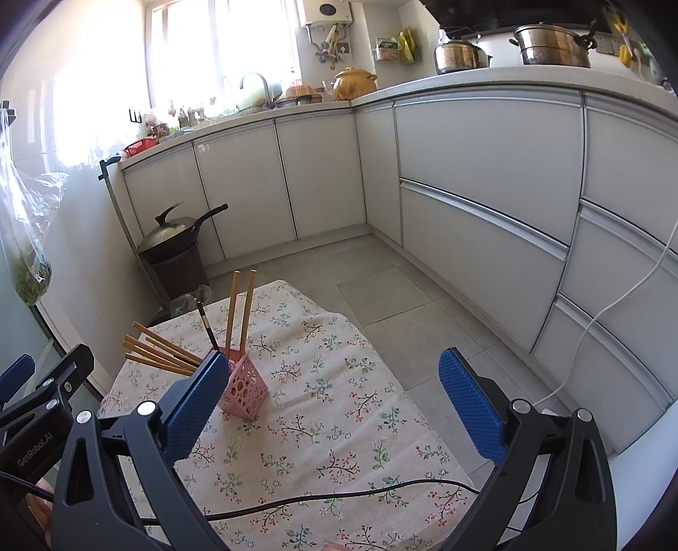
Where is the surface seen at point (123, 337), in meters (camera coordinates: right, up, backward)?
(-0.791, -0.215, -0.724)

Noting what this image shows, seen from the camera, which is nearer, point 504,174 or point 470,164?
point 504,174

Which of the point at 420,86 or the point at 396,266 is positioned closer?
the point at 420,86

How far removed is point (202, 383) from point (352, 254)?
4.210ft

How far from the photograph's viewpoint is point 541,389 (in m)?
0.51

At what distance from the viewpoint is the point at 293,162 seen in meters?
1.17

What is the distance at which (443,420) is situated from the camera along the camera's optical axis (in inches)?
21.44

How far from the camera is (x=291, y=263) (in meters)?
1.35

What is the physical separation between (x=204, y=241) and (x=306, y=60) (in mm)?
1387

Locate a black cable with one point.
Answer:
(342, 495)

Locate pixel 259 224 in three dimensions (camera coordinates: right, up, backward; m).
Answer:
(-0.379, 0.286, -1.274)

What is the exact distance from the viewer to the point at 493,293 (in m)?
0.66

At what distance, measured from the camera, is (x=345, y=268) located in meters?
1.24

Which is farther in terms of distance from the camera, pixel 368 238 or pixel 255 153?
pixel 368 238

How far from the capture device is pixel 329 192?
4.288 ft

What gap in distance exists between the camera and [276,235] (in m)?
1.34

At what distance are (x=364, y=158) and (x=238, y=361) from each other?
3.806 feet

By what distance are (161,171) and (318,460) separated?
1293mm
